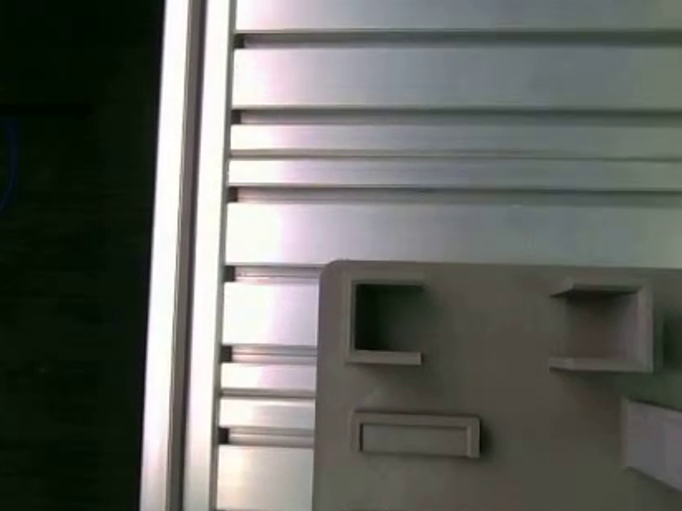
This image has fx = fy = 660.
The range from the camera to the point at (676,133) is 0.31 m.
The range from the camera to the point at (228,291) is 0.32 m.
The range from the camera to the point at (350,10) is 0.33 m.
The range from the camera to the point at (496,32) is 0.33 m.
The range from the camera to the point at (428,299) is 0.31 m.
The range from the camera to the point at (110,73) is 1.20 m.
